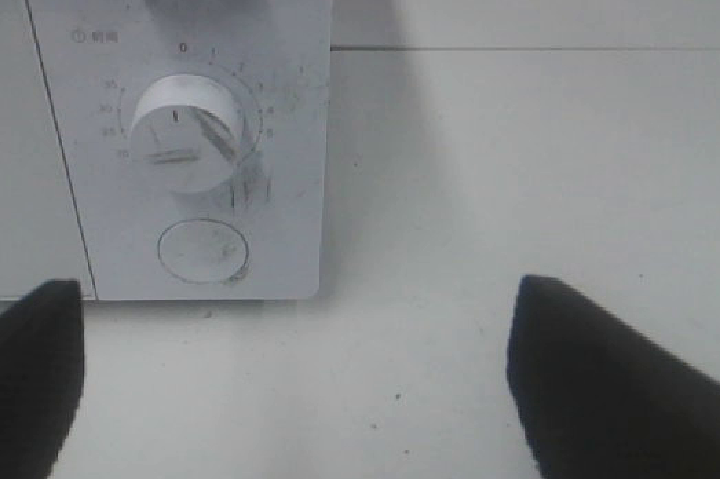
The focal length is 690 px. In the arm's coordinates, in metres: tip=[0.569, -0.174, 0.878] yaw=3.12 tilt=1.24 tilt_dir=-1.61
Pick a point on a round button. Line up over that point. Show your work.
Round button: at (203, 252)
Going straight down, the gripper lands: below the picture
Error right in the picture ≈ -0.030 m
Error up in the picture ≈ 0.114 m
Picture right, in the arm's axes = (cos(yaw), sin(yaw)) = (cos(3.12), sin(3.12)) = (-1.000, 0.022)
Picture up, in the arm's axes = (-sin(yaw), cos(yaw)) = (-0.022, -1.000)
Move = error right × picture right + error up × picture up = -0.030 × (-1.000, 0.022) + 0.114 × (-0.022, -1.000) = (0.027, -0.115) m
New position = tip + move = (0.569, -0.174) + (0.027, -0.115) = (0.596, -0.289) m
Length of the move = √(0.027² + (-0.115)²) = 0.118 m
Lined up already (within 0.02 m)? 0.118 ≥ 0.02, so no
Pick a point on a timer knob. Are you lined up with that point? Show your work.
Timer knob: at (182, 135)
Going straight down, the gripper lands: below the picture
Error right in the picture ≈ -0.034 m
Error up in the picture ≈ 0.103 m
Picture right, in the arm's axes = (cos(yaw), sin(yaw)) = (cos(3.12), sin(3.12)) = (-1.000, 0.022)
Picture up, in the arm's axes = (-sin(yaw), cos(yaw)) = (-0.022, -1.000)
Move = error right × picture right + error up × picture up = -0.034 × (-1.000, 0.022) + 0.103 × (-0.022, -1.000) = (0.032, -0.104) m
New position = tip + move = (0.569, -0.174) + (0.032, -0.104) = (0.601, -0.278) m
Length of the move = √(0.032² + (-0.104)²) = 0.109 m
Lined up (within 0.02 m)? 0.109 ≥ 0.02, so no
